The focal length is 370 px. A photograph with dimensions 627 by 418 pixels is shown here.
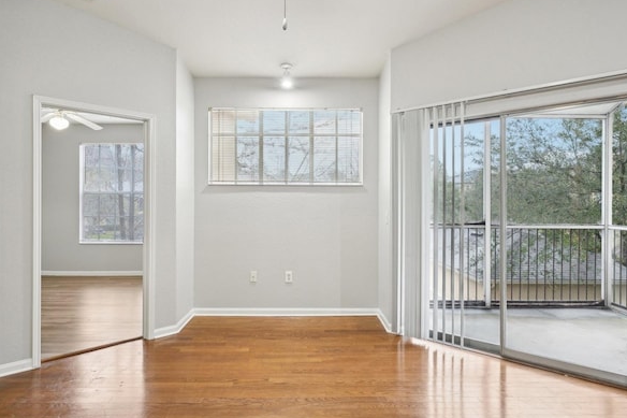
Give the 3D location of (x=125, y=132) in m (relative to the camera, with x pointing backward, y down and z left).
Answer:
(-6.72, -1.40, 3.47)

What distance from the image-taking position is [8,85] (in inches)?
107

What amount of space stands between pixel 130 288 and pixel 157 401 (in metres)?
3.80

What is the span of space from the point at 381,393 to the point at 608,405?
1.41 metres

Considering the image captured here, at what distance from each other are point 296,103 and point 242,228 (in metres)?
1.62

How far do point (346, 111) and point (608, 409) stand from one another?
11.5 feet

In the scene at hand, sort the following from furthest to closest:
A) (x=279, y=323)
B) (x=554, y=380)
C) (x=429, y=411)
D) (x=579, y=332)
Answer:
(x=279, y=323)
(x=579, y=332)
(x=554, y=380)
(x=429, y=411)

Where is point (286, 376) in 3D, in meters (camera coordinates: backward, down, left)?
(-2.77, 1.25, 0.21)

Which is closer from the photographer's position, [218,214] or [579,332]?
[579,332]

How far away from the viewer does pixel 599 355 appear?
2.96 meters

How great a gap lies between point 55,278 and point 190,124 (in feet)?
14.3

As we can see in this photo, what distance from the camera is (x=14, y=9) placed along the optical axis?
2.73 metres

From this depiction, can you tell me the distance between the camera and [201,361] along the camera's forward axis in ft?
9.96

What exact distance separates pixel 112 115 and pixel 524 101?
3.53m

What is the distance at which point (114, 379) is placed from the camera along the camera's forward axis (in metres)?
2.70

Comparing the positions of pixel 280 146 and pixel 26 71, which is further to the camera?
pixel 280 146

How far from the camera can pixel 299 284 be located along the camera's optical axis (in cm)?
439

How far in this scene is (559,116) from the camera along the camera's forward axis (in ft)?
10.1

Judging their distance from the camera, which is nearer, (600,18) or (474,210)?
(600,18)

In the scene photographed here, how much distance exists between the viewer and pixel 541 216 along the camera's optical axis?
10.7ft

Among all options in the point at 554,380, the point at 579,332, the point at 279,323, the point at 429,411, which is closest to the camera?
the point at 429,411

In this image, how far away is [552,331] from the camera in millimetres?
3420

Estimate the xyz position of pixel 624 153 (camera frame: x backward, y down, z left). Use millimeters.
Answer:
(-2729, -408, -2267)
